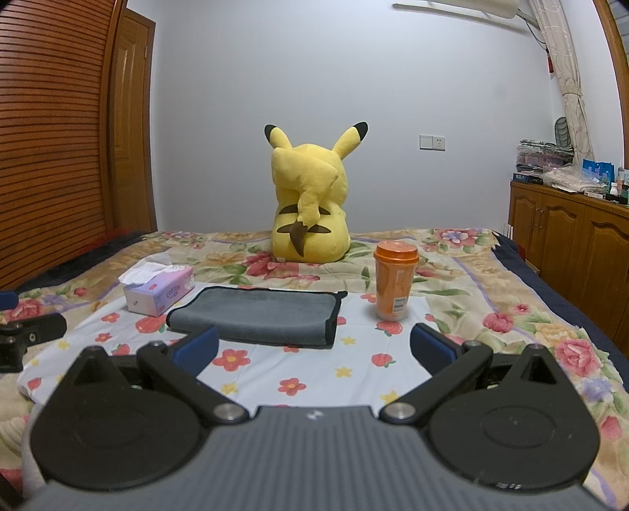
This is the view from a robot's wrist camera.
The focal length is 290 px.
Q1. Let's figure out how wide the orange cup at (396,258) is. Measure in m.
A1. 0.065 meters

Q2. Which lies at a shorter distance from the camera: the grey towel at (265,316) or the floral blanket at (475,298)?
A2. the grey towel

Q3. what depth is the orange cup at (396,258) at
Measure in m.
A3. 0.475 meters

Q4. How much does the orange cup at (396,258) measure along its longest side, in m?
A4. 0.144 meters

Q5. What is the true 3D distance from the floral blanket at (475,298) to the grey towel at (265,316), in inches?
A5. 18.7 inches

